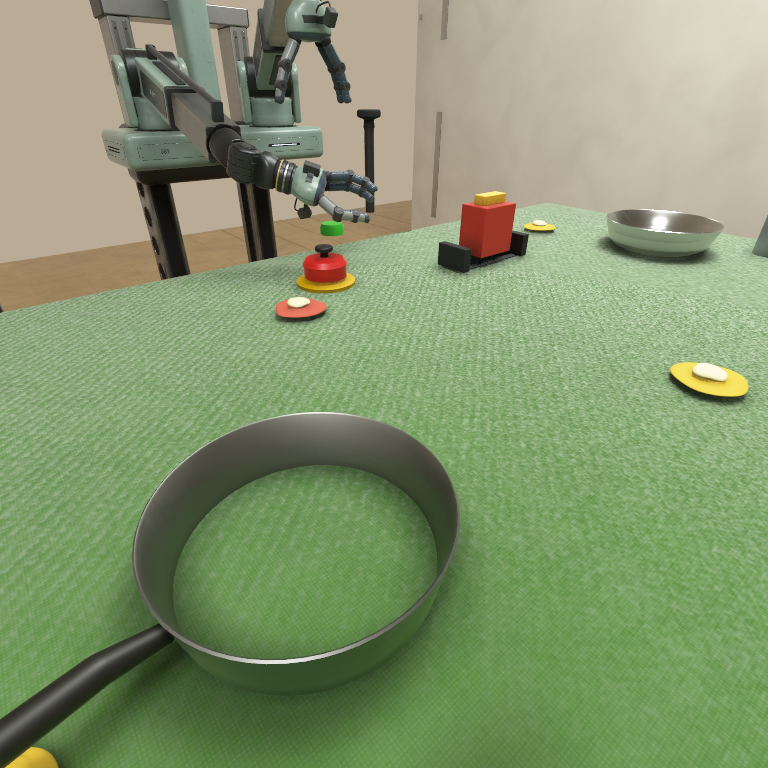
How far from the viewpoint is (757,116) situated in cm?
192.1

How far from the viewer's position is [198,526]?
1.338 ft

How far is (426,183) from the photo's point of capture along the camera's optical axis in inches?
137.16

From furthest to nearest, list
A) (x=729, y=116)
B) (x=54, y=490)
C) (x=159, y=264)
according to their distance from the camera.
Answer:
(x=729, y=116) → (x=159, y=264) → (x=54, y=490)

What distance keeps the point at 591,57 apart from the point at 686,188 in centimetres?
83.3

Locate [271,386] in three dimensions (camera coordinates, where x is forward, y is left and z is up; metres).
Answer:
(0.606, 0.148, -0.003)

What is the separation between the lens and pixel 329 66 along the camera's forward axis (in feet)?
3.031

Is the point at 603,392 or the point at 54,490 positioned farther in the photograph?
the point at 603,392

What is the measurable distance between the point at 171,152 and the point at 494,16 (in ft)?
7.840

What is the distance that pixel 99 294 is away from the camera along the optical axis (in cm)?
88.9

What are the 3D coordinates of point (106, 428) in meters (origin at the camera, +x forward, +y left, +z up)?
(0.528, 0.319, -0.051)

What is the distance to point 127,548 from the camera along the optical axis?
0.388 metres

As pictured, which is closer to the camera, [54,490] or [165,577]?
[165,577]

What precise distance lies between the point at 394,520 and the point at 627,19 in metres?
2.779

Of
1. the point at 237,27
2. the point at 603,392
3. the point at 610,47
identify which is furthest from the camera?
the point at 610,47

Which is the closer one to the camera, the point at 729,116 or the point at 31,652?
the point at 31,652

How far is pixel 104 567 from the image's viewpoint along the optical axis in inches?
14.64

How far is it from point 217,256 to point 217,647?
148.29 inches

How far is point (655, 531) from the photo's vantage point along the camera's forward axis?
40.4 centimetres

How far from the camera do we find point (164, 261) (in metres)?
1.595

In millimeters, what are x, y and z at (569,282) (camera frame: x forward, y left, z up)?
(953, -385, 211)

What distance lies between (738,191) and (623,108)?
69.0 cm

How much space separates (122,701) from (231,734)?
0.248 feet
